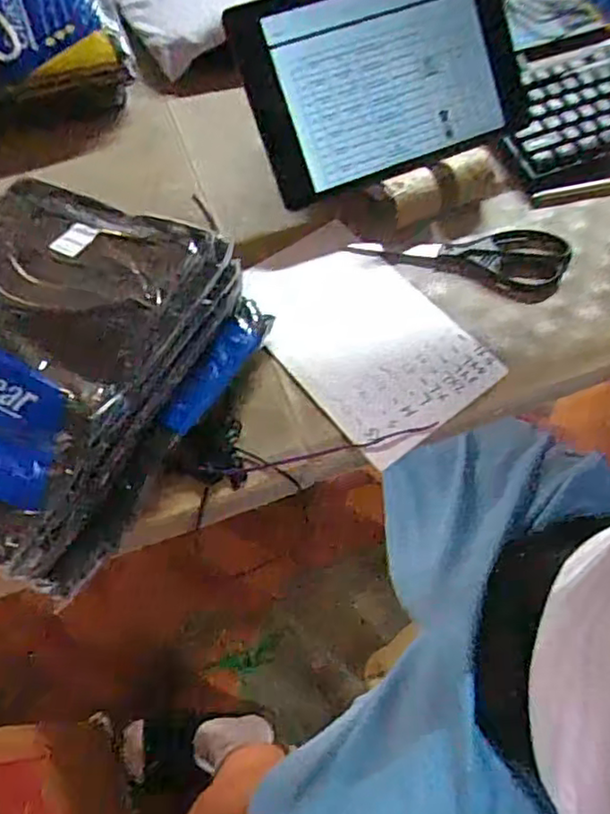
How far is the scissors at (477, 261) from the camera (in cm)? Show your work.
Opposite edges: (352, 244), (545, 300)
Real size across the view ≈ 17.8 cm
Size in the image = √((545 - 352)² + (300 - 244)²) = 201 px
Focal length ≈ 650 px
Distance = focal length · real size / size in the image = 650 · 17.8 / 201 = 57.6 cm
